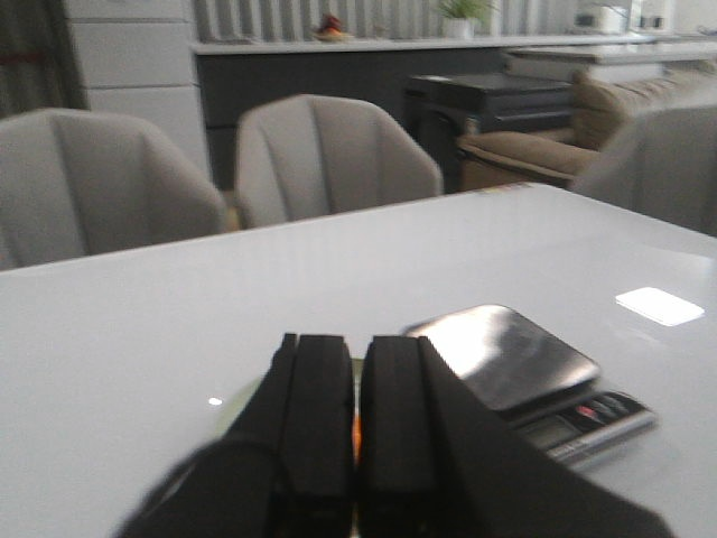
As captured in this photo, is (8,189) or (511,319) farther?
(8,189)

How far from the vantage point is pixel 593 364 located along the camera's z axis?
492 millimetres

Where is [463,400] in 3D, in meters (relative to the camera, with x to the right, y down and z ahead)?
(0.016, 0.024, 0.085)

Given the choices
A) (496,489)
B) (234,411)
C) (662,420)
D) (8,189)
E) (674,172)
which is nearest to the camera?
(496,489)

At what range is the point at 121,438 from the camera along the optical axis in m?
0.464

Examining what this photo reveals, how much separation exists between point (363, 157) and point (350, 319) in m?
0.724

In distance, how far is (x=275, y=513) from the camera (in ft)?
0.226

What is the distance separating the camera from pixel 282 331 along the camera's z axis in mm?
623

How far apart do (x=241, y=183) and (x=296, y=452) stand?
1.100 meters

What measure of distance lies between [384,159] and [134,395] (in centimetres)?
89.5

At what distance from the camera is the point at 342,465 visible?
7.5 cm

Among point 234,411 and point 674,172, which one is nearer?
point 234,411

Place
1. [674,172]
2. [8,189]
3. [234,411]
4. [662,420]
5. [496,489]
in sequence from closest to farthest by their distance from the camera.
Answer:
[496,489], [234,411], [662,420], [8,189], [674,172]

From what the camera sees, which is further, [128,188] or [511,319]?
[128,188]

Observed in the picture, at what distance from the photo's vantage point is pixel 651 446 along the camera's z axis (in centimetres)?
45.1

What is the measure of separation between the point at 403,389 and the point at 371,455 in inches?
0.63

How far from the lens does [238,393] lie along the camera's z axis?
468 millimetres

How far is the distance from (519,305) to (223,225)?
63.4 centimetres

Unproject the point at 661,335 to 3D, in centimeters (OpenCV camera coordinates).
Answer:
(33.2, 10.1, 60.9)

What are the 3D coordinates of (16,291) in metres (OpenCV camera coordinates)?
(-0.449, 0.063, 0.725)

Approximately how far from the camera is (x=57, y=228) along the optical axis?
3.460 feet

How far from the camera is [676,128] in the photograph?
1.053m

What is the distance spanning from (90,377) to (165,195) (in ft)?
1.960
